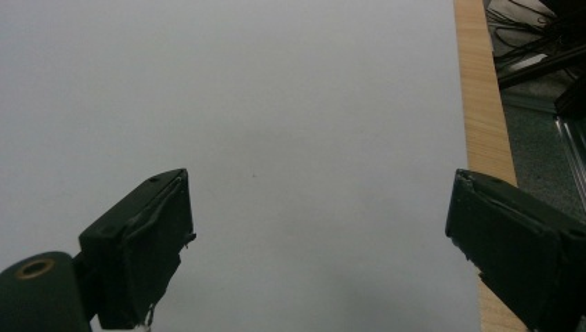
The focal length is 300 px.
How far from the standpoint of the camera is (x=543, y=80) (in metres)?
1.13

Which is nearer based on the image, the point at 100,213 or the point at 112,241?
the point at 112,241

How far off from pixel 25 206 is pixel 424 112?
0.720ft

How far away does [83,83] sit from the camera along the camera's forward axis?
18.7cm

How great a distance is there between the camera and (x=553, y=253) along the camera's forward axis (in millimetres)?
61

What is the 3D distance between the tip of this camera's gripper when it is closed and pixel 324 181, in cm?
4.4

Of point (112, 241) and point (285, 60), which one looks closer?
point (112, 241)

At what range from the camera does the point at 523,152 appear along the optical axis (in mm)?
935

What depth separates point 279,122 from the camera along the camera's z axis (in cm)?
17.7

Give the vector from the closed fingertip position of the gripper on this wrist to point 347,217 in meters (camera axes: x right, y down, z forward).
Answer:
(0.018, 0.019, 0.032)

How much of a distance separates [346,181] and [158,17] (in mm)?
198

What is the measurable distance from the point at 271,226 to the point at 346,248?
0.04m

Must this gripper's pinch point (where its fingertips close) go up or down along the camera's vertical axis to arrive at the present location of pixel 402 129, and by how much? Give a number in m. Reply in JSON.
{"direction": "up", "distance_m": 0.028}

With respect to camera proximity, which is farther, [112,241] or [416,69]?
[416,69]

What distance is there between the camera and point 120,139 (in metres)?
0.16

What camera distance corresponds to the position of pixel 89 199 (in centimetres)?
14.3

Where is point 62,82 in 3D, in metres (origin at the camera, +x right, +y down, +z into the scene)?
(-0.144, -0.052, 0.186)

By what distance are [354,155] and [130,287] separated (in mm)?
128

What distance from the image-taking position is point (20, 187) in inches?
5.69

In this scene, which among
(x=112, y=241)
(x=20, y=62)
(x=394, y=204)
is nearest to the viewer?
(x=112, y=241)

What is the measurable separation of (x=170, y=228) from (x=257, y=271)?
6.1 centimetres

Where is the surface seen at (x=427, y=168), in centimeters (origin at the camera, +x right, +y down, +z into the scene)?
(7.4, 0.1, 16.4)

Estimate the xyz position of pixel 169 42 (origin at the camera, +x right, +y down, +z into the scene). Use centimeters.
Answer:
(-8.9, -8.9, 21.5)

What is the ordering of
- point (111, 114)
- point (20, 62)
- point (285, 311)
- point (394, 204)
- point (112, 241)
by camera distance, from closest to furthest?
1. point (112, 241)
2. point (285, 311)
3. point (394, 204)
4. point (111, 114)
5. point (20, 62)

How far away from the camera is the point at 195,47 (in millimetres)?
213

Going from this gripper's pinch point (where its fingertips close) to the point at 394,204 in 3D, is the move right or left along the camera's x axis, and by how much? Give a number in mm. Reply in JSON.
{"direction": "right", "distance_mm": 42}

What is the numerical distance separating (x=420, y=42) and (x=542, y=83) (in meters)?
1.24
